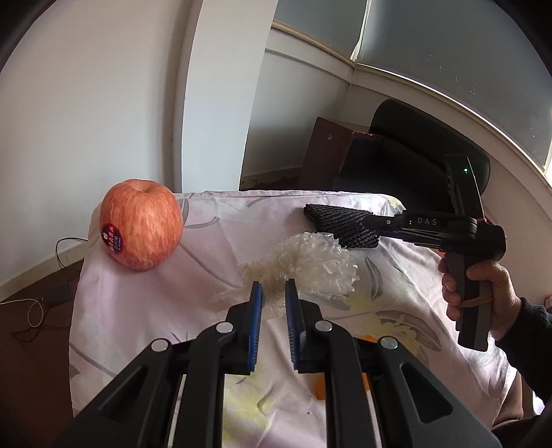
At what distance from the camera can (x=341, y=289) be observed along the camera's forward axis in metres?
0.140

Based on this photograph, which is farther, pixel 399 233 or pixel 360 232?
pixel 360 232

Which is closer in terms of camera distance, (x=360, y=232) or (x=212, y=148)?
(x=360, y=232)

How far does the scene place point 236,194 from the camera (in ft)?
0.888

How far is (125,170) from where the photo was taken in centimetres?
61.0

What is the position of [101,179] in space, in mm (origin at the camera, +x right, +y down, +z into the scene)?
(-618, -193, 554)

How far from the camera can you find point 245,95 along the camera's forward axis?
64.4 centimetres

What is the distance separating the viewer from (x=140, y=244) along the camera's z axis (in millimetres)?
142

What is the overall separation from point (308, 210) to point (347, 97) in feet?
5.163

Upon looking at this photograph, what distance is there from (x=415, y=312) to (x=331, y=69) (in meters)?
1.449

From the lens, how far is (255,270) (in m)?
0.151

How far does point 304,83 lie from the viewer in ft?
3.407

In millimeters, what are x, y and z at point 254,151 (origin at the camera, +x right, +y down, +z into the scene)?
(-117, -480, 1166)

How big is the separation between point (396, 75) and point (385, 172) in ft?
2.433

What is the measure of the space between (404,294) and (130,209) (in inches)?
11.82

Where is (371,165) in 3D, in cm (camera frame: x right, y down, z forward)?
(53.9, -37.7, 105.1)

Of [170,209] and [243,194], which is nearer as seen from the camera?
[170,209]

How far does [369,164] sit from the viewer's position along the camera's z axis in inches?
40.72

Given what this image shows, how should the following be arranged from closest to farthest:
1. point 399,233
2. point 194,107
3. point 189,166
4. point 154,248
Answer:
point 154,248
point 399,233
point 194,107
point 189,166

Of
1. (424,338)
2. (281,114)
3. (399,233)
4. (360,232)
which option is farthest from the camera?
(281,114)

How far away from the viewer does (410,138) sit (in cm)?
95.1

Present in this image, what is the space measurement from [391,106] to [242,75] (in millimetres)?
951

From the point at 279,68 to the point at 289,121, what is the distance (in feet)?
1.198
